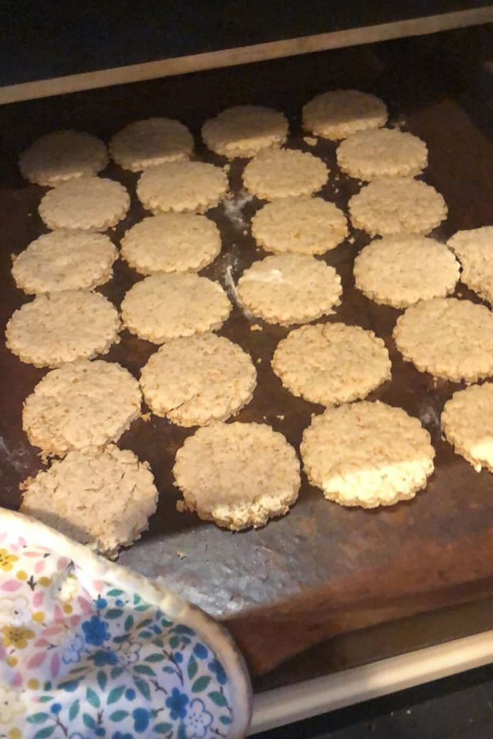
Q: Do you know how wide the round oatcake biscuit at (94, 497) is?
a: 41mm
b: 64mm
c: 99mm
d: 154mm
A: b: 64mm
